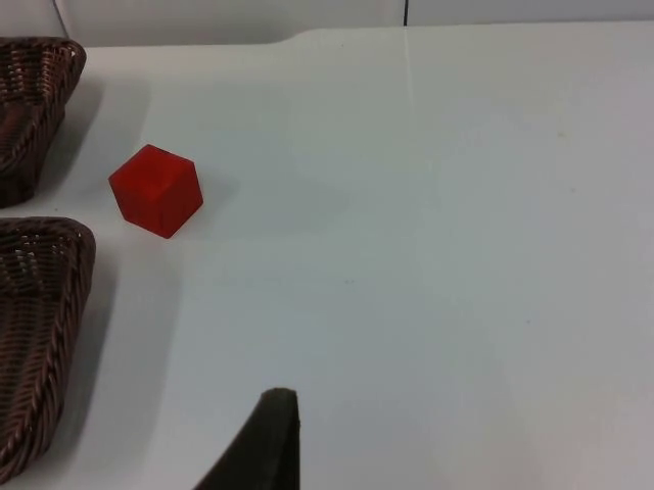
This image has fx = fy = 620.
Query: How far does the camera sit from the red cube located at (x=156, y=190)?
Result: 495 mm
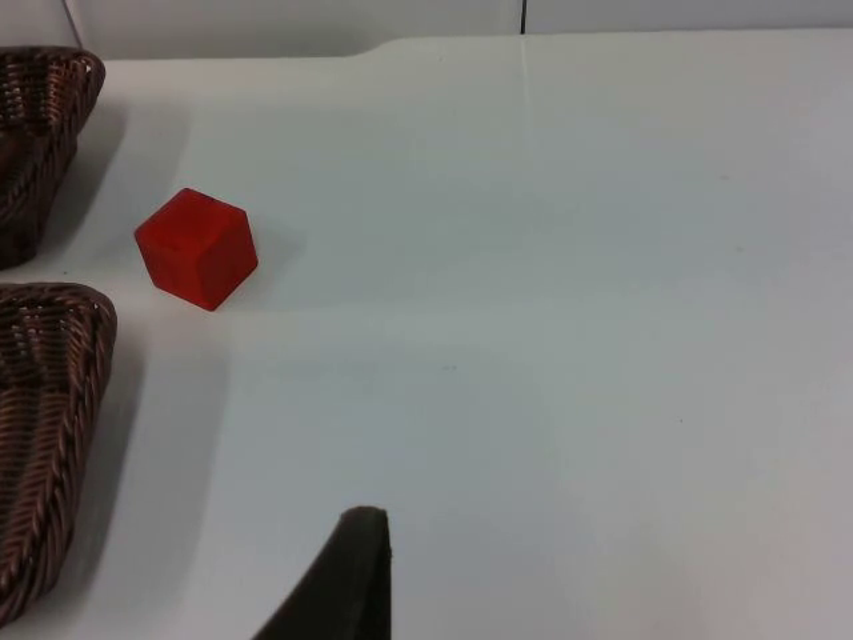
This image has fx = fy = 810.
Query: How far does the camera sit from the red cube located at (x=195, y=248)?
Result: 494 mm
